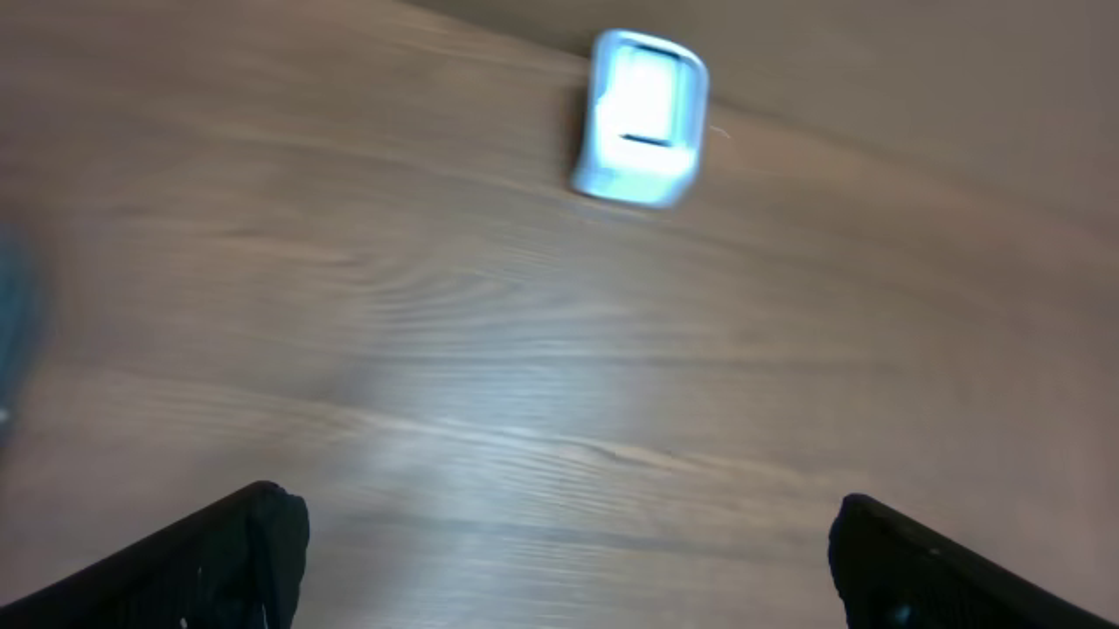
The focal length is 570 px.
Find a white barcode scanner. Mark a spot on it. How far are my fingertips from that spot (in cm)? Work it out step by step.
Where the fingertips would meet: pixel (556, 517), depth ≈ 9.5 cm
White barcode scanner: pixel (647, 98), depth ≈ 48.4 cm
Forward = object depth - fingertip depth = 48.4 - 9.5 = 38.9 cm
Right of the fingertips ≈ 7.4 cm
Down from the fingertips ≈ -22.0 cm
Straight-line distance = √(forward² + right² + down²) = √(38.9² + 7.4² + (-22.0)²) = 45.3 cm
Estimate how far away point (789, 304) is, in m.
0.568
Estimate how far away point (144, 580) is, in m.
0.063
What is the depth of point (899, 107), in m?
0.596
